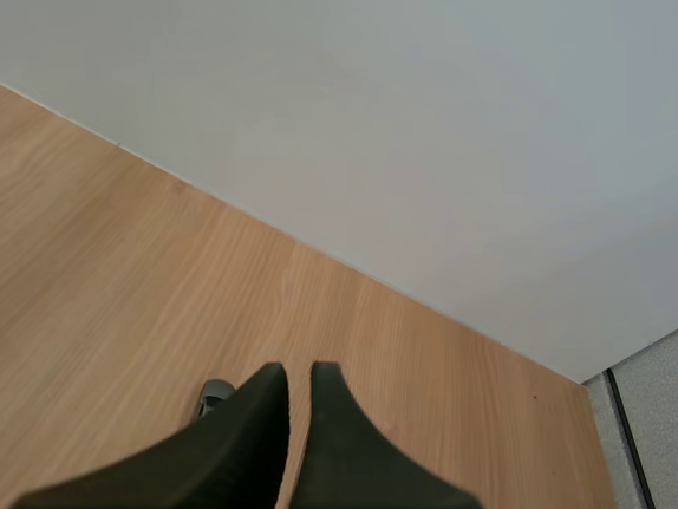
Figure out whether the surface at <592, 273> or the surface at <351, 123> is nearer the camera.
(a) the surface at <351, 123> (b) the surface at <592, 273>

(a)

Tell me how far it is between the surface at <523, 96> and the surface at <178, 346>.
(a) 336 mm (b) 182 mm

(a)

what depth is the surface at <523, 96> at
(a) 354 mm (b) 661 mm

(a)

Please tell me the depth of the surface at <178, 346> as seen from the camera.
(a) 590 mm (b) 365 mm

(b)

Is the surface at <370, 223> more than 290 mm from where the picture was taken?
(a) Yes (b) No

(a)

